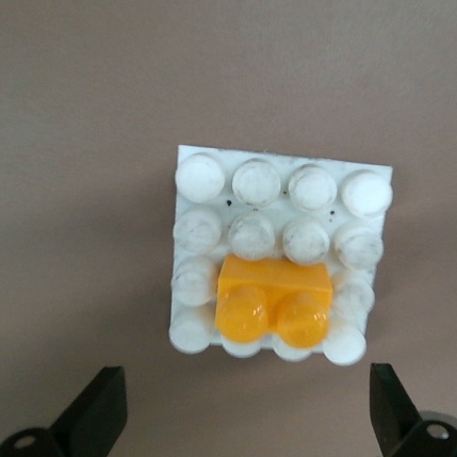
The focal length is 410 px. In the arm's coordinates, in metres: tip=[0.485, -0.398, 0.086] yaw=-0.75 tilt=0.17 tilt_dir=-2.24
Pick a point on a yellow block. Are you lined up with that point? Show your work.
Yellow block: pixel (266, 296)
Where the gripper would land: (253, 324)
Error right in the picture ≈ 0.007 m
Error up in the picture ≈ 0.009 m
Picture right, in the arm's axes = (cos(yaw), sin(yaw)) = (cos(-0.75), sin(-0.75)) = (0.732, -0.682)
Picture up, in the arm's axes = (-sin(yaw), cos(yaw)) = (0.682, 0.732)
Move = error right × picture right + error up × picture up = 0.007 × (0.732, -0.682) + 0.009 × (0.682, 0.732) = (0.011, 0.002) m
Target = tip + move = (0.485, -0.398) + (0.011, 0.002) = (0.496, -0.396) m
Distance to move = √(0.011² + 0.002²) = 0.011 m
Lined up (within 0.02 m)? 0.011 < 0.02, so yes
